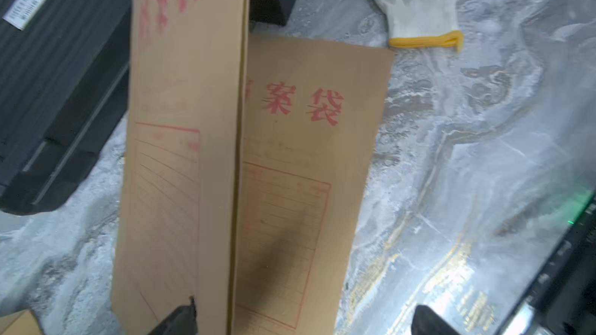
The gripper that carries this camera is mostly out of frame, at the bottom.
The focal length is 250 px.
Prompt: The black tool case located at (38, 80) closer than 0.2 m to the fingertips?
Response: no

